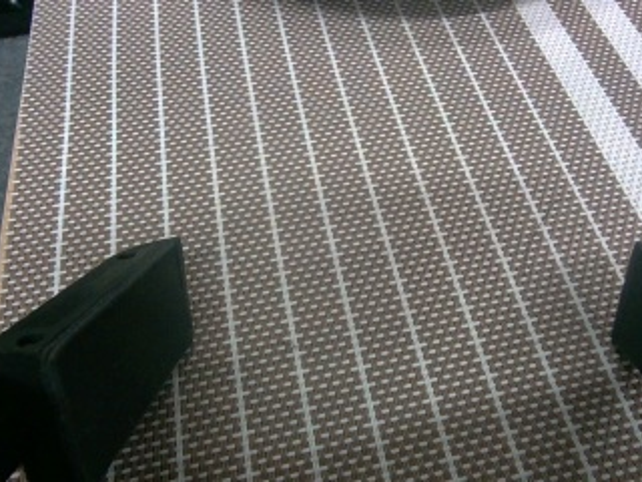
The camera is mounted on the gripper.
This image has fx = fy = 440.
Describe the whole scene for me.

A brown woven mat with pale stripes fills most of the view, with two wider whitish bands at the upper right. Dark gripper fingers show at the lower left and the right edge, with nothing between them. Part of a dark, curved object is visible at the top edge.

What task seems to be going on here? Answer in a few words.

No clear task; gripper open, holding nothing

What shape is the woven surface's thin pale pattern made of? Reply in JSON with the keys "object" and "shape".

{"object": "thin pale pattern on the woven surface", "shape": "long straight lines"}

Depth-wise, point (x=131, y=113) or point (x=480, y=274): which comes first?

point (x=480, y=274)

Distance between point (x=5, y=296) and point (x=131, y=113) please
(in mm)

56 mm

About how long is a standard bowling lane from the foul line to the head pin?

About 18 metres (60 feet)

Tell me how far into the scene the woven placemat near (x=388, y=201) sits, measured from the camera. (in mm)

108 mm

